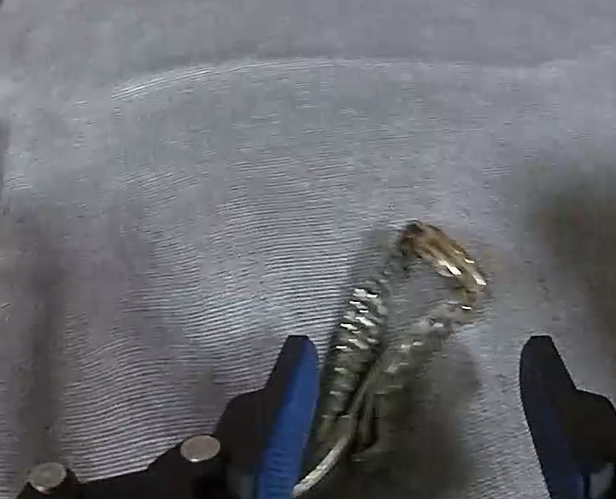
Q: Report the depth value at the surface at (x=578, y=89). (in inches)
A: 8.0 in.
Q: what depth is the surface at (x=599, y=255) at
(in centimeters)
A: Close to 15.9 cm.
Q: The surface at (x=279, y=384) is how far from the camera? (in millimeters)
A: Approximately 105 mm.
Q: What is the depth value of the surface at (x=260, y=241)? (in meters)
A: 0.156 m or so.
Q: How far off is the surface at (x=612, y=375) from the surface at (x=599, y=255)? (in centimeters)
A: It's about 4.4 cm.
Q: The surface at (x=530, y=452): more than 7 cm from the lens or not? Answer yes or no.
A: Yes
